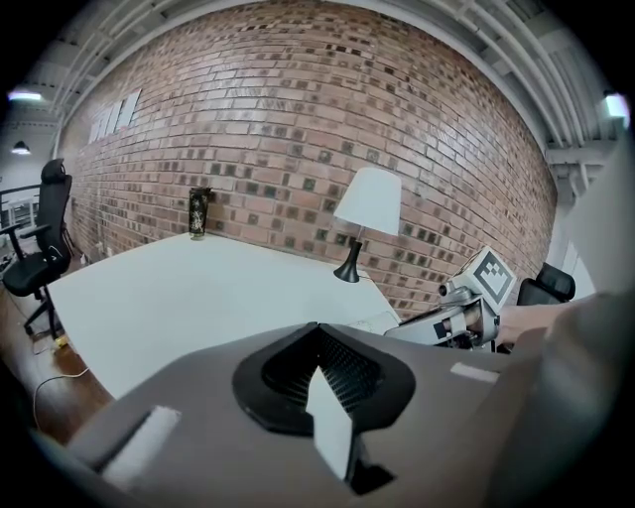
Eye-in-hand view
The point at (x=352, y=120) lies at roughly 0.479m from the camera.
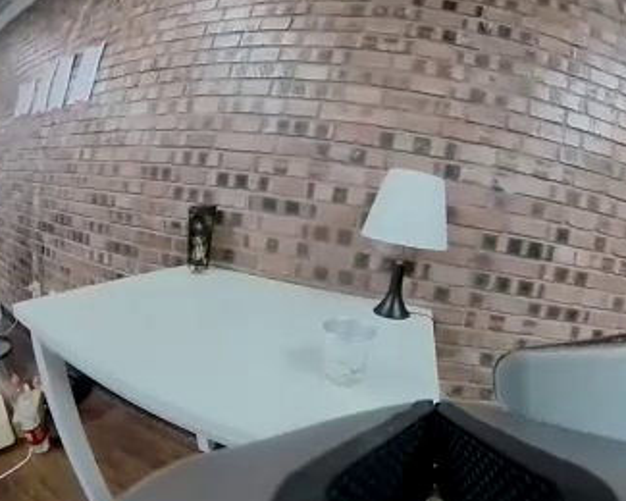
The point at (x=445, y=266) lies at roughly 0.776m from the camera.
